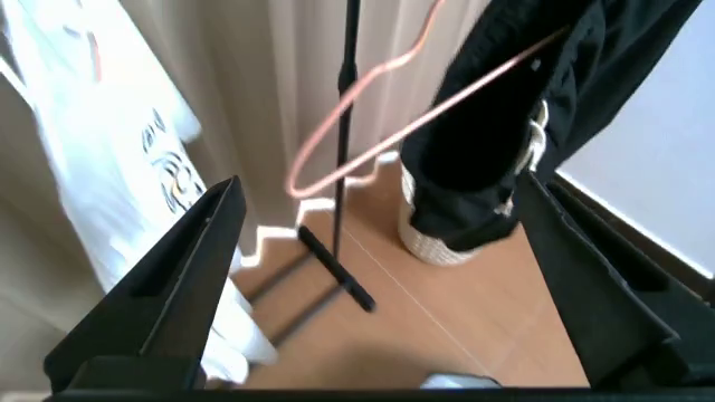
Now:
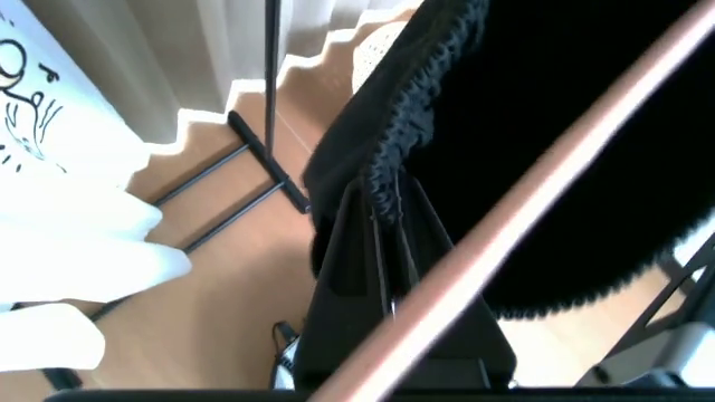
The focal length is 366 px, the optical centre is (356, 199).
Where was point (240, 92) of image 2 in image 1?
[307, 210]
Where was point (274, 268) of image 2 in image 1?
[346, 367]
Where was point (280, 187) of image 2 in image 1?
[346, 287]
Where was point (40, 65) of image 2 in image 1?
[195, 183]
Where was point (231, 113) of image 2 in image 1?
[302, 227]
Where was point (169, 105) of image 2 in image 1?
[252, 224]
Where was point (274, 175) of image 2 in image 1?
[339, 278]
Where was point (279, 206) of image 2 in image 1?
[346, 306]
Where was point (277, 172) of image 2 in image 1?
[343, 275]
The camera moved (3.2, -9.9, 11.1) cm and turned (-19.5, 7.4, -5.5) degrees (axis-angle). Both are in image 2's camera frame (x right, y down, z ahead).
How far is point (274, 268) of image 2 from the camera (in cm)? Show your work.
Same point in image 1: (346, 367)
Lens distortion: small
Without the rotation = (346, 367) rotated by (19.5, -7.4, 5.5) degrees = (292, 230)
Shift in y = 230 - 268 = -38 px
Pixels from centre = 230 - 199 = 31 px
Depth = (focal length · move down - pixels from centre · move ahead) / shift = (366 · (-9.9) - 31 · 11.1) / (-38) = (-3623.4 - 344.1) / (-38) = -3967.5 / (-38) = 104.4 cm
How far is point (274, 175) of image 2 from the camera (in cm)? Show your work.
Same point in image 1: (339, 278)
Lens distortion: small
Without the rotation = (339, 278) rotated by (19.5, -7.4, 5.5) degrees = (290, 148)
Shift in y = 148 - 175 = -27 px
Pixels from centre = 148 - 199 = -51 px
Depth = (focal length · move down - pixels from centre · move ahead) / shift = (366 · (-9.9) - (-51) · 11.1) / (-27) = (-3623.4 - (-566.1)) / (-27) = -3057.3 / (-27) = 113.2 cm
